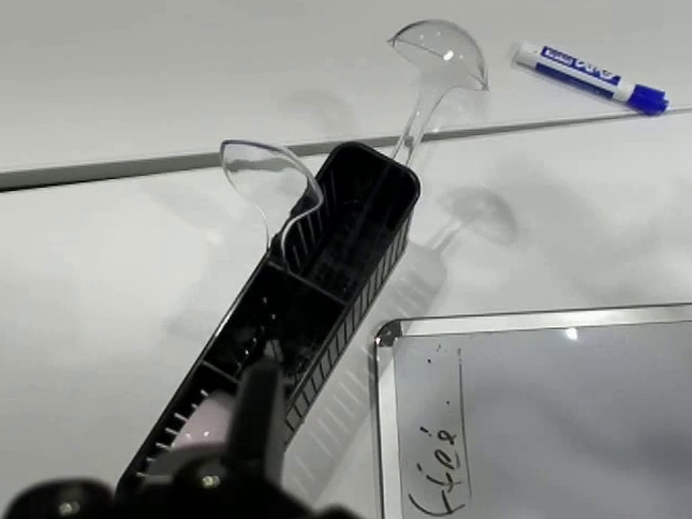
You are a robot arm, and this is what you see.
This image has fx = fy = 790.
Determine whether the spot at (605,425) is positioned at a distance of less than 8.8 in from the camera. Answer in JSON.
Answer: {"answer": false}
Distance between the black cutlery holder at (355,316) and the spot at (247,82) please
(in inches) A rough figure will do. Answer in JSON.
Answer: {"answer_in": 9}
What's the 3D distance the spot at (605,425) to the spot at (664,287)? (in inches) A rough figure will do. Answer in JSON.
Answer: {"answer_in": 4}
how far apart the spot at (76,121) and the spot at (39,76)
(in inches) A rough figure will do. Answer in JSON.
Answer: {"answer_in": 2}
